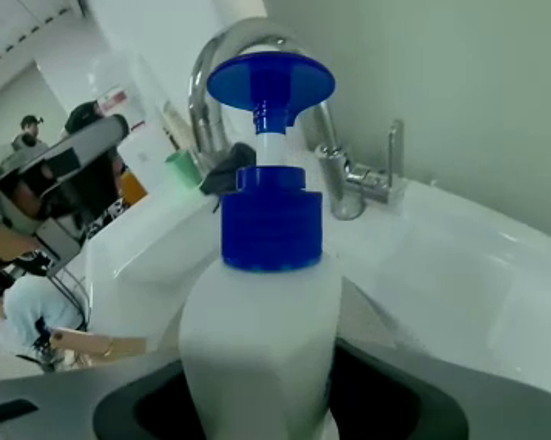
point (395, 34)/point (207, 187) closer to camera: Point (395, 34).
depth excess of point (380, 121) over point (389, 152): 18.1 centimetres.
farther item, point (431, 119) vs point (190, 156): Point (190, 156).
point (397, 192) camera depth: 24.2 centimetres.
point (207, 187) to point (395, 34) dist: 47.2 centimetres.
